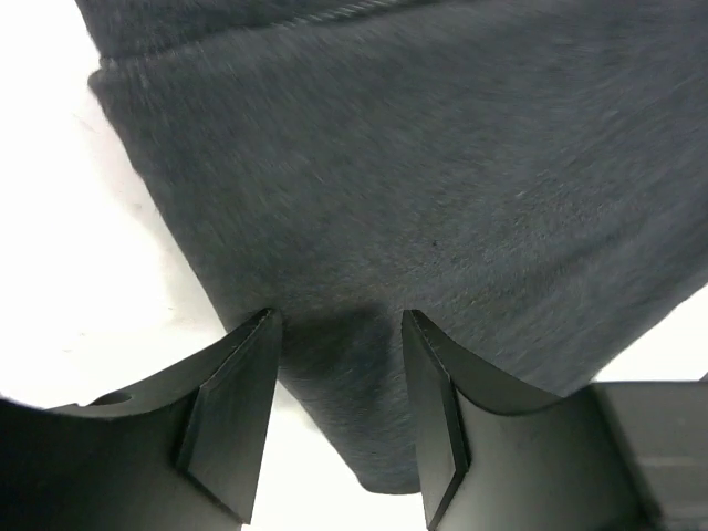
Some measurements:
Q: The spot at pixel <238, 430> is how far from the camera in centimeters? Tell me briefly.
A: Depth: 9.9 cm.
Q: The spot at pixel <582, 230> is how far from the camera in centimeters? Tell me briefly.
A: Depth: 20.7 cm.
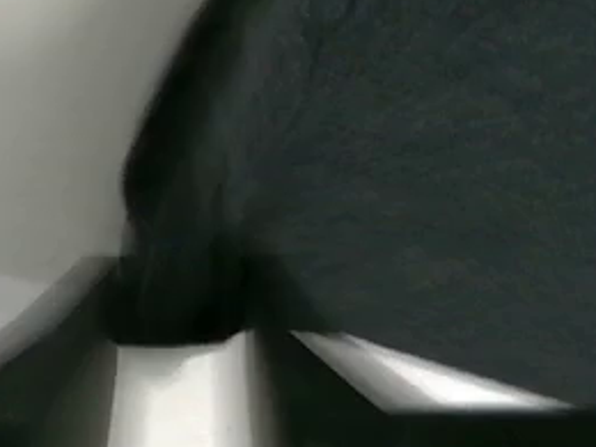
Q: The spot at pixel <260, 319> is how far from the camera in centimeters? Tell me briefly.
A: Depth: 11.5 cm.
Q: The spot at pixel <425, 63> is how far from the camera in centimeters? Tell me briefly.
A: Depth: 14.5 cm.
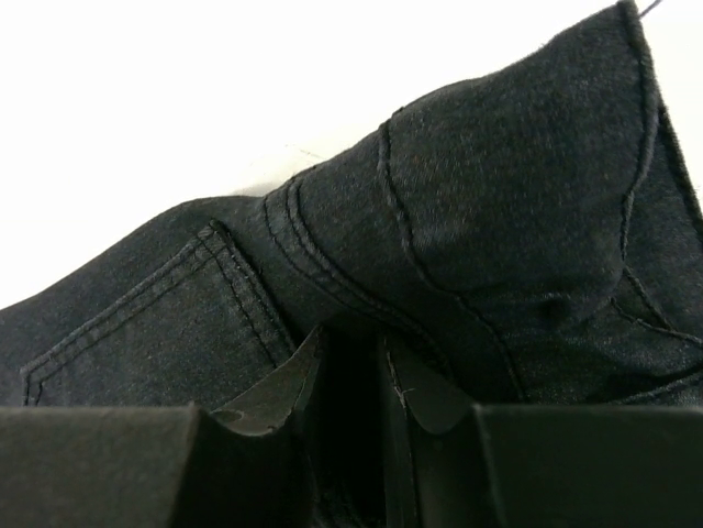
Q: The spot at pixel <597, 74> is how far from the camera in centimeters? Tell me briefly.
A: Depth: 8.9 cm.
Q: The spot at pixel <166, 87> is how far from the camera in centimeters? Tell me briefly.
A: Depth: 14.8 cm.
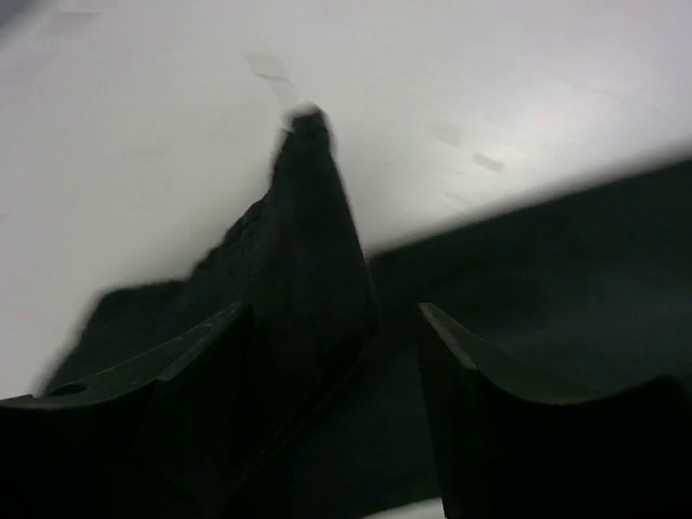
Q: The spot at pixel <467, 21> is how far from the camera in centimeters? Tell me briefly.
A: Depth: 21.2 cm.
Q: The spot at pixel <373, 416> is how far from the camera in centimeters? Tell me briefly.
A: Depth: 21.2 cm.
